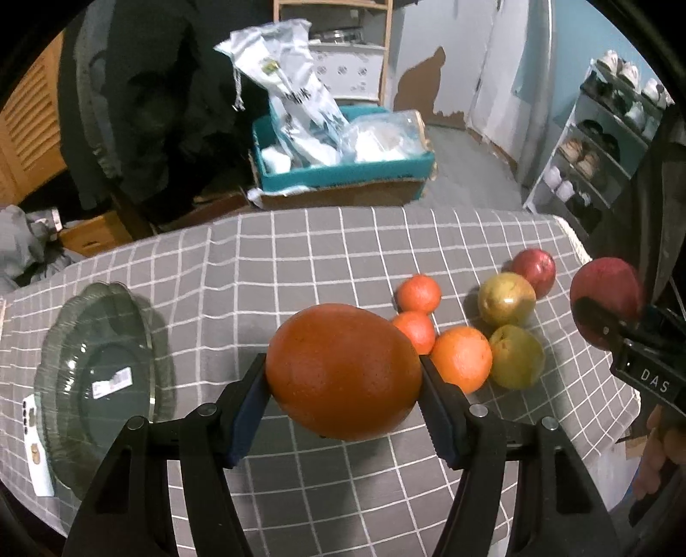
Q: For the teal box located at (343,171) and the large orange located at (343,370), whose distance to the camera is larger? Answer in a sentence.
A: The teal box is further.
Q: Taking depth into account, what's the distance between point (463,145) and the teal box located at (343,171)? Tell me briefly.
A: Somewhere around 1357 millimetres.
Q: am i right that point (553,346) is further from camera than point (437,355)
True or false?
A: true
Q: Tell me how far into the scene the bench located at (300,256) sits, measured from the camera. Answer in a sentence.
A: That's 286 millimetres.
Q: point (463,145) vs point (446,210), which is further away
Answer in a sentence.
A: Point (463,145) is further.
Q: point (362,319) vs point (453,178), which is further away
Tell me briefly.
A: Looks like point (453,178).
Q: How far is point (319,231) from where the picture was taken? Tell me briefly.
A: Roughly 301 millimetres from the viewpoint.
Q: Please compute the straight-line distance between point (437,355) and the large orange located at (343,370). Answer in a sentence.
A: It comes to 156 millimetres.
